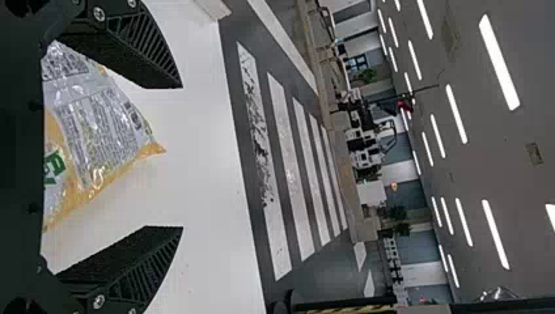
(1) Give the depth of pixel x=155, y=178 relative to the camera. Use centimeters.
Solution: Approx. 39 centimetres
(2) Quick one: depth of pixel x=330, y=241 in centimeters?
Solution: Approx. 445 centimetres
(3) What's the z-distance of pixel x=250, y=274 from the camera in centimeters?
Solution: Approx. 56 centimetres
